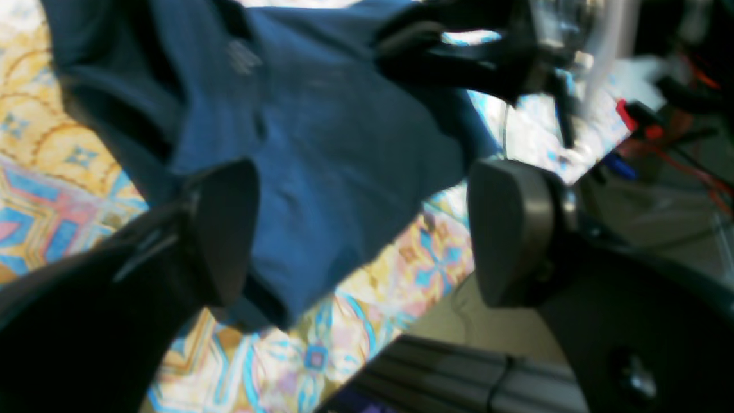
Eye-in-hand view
How far does the camera sit from point 175,131? Answer: roughly 17.6 centimeters
Estimate the distance between the camera and point 295,348. Answer: roughly 20.8 centimeters
Report the depth value at point 354,326. Answer: roughly 23.1 centimeters
Of point 367,324 and point 562,54, is the latter farther from the camera? True or false? Answer: false
At what distance from the camera does point 162,104 appear? Answer: roughly 17.7 centimeters
